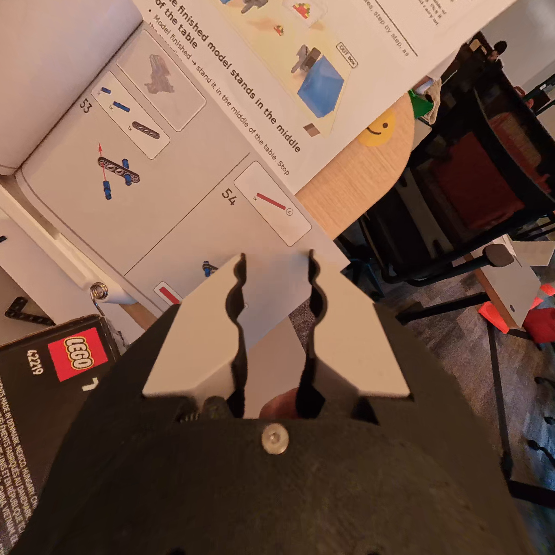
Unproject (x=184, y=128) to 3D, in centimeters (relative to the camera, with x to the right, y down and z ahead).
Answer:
(-5.4, -8.7, 13.6)

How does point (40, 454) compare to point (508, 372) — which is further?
point (508, 372)

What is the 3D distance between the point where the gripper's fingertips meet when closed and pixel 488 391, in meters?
2.755

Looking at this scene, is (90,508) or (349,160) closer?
(90,508)

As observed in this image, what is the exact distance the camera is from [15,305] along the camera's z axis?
0.249m

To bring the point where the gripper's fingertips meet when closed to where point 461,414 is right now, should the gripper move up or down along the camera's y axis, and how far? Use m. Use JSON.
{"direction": "down", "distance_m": 0.049}

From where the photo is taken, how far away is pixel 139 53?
13.2 cm

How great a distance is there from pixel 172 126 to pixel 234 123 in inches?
1.42

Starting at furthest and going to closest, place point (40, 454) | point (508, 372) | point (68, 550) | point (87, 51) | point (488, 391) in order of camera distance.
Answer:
point (508, 372) > point (488, 391) > point (87, 51) > point (40, 454) > point (68, 550)

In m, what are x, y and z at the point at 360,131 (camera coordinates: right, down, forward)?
(0.049, -0.087, 0.140)

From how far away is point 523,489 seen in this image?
154.9 centimetres

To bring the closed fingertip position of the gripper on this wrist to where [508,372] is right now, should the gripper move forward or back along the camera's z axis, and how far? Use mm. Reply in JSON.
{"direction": "forward", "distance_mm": 2098}

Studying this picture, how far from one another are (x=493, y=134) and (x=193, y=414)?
100.8cm

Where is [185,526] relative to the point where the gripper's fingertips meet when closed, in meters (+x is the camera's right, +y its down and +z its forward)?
(-0.016, 0.056, -0.114)

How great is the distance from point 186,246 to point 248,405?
27.2 centimetres

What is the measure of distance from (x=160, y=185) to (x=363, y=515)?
0.164 meters

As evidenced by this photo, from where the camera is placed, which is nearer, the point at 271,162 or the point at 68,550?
the point at 68,550

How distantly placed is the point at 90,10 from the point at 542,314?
4.147m

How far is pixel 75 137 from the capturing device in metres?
0.137

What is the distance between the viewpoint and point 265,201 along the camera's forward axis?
0.145m

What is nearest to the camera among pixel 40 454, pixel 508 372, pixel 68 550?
pixel 68 550

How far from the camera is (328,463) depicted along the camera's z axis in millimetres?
46

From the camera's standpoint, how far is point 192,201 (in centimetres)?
14.4

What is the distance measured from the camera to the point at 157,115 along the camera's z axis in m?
0.135

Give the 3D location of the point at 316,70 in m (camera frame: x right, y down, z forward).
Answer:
(0.023, -0.121, 0.136)

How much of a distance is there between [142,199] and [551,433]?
371.7cm

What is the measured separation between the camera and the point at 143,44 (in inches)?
5.17
